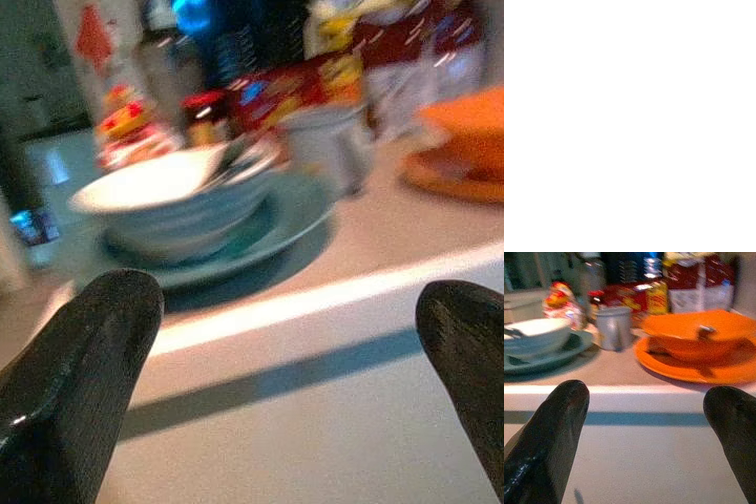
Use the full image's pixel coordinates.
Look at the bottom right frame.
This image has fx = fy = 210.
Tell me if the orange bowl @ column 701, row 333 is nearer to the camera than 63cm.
Yes
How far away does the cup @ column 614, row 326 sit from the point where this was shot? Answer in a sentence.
I'd estimate 40.6cm.
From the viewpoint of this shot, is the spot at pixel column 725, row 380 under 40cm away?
Yes
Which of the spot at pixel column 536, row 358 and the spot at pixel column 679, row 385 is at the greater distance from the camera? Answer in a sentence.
I'd go with the spot at pixel column 536, row 358.
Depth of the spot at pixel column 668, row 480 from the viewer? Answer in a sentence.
I'd say 35.5cm.
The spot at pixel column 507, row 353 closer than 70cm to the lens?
Yes
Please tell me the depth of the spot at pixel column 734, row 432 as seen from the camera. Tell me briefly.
Close to 7.9cm.
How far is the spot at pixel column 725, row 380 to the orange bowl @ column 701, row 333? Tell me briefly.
About 6.4cm, straight-line.
